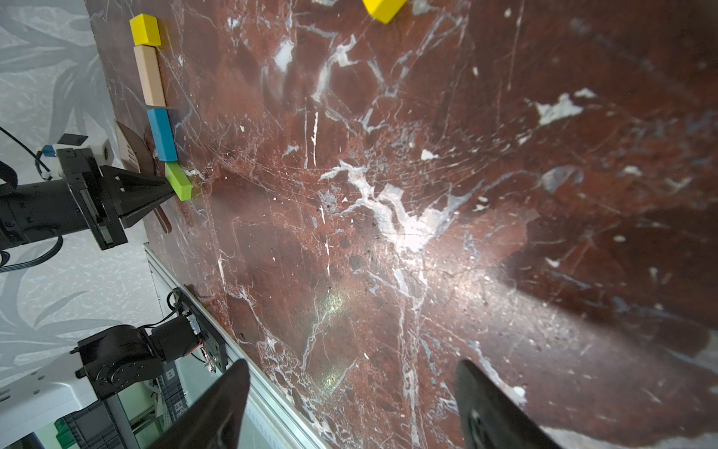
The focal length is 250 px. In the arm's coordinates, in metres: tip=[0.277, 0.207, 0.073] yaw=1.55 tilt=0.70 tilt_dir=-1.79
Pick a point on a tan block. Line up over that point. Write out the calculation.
Tan block: pixel (146, 53)
Going straight down, the gripper lands at: (427, 289)
Offset right in the image: about -0.354 m
Offset up in the image: about 0.158 m
Image right, in the arm's axes = (cos(yaw), sin(yaw)) = (cos(1.55), sin(1.55)) = (0.021, 1.000)
Image up, in the arm's axes = (-sin(yaw), cos(yaw)) = (-1.000, 0.021)
Move = offset right * image right + offset up * image up = -0.354 * (0.021, 1.000) + 0.158 * (-1.000, 0.021) = (-0.165, -0.351) m
Target = tip + move = (0.277, 0.207) + (-0.165, -0.351) = (0.112, -0.144) m
Length of the move = sqrt((-0.165)^2 + (-0.351)^2) = 0.388 m
Lined up before moving (within 0.02 m)? 0.388 >= 0.02, so no
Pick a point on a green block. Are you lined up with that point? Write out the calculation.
Green block: pixel (175, 175)
Going straight down, the gripper lands at: (427, 289)
Offset right in the image: about -0.343 m
Offset up in the image: about 0.028 m
Image right, in the arm's axes = (cos(yaw), sin(yaw)) = (cos(1.55), sin(1.55)) = (0.021, 1.000)
Image up, in the arm's axes = (-sin(yaw), cos(yaw)) = (-1.000, 0.021)
Move = offset right * image right + offset up * image up = -0.343 * (0.021, 1.000) + 0.028 * (-1.000, 0.021) = (-0.035, -0.342) m
Target = tip + move = (0.277, 0.207) + (-0.035, -0.342) = (0.242, -0.135) m
Length of the move = sqrt((-0.035)^2 + (-0.342)^2) = 0.344 m
Lined up (within 0.02 m)? 0.344 >= 0.02, so no
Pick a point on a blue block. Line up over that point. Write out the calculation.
Blue block: pixel (158, 114)
Going straight down, the gripper lands at: (427, 289)
Offset right in the image: about -0.358 m
Offset up in the image: about 0.097 m
Image right, in the arm's axes = (cos(yaw), sin(yaw)) = (cos(1.55), sin(1.55)) = (0.021, 1.000)
Image up, in the arm's axes = (-sin(yaw), cos(yaw)) = (-1.000, 0.021)
Move = offset right * image right + offset up * image up = -0.358 * (0.021, 1.000) + 0.097 * (-1.000, 0.021) = (-0.105, -0.356) m
Target = tip + move = (0.277, 0.207) + (-0.105, -0.356) = (0.172, -0.149) m
Length of the move = sqrt((-0.105)^2 + (-0.356)^2) = 0.371 m
Lined up before moving (within 0.02 m)? 0.371 >= 0.02, so no
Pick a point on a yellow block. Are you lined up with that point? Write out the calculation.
Yellow block: pixel (143, 24)
Going straight down, the gripper lands at: (427, 289)
Offset right in the image: about -0.335 m
Offset up in the image: about 0.180 m
Image right, in the arm's axes = (cos(yaw), sin(yaw)) = (cos(1.55), sin(1.55)) = (0.021, 1.000)
Image up, in the arm's axes = (-sin(yaw), cos(yaw)) = (-1.000, 0.021)
Move = offset right * image right + offset up * image up = -0.335 * (0.021, 1.000) + 0.180 * (-1.000, 0.021) = (-0.187, -0.331) m
Target = tip + move = (0.277, 0.207) + (-0.187, -0.331) = (0.090, -0.124) m
Length of the move = sqrt((-0.187)^2 + (-0.331)^2) = 0.380 m
Lined up (within 0.02 m)? 0.380 >= 0.02, so no
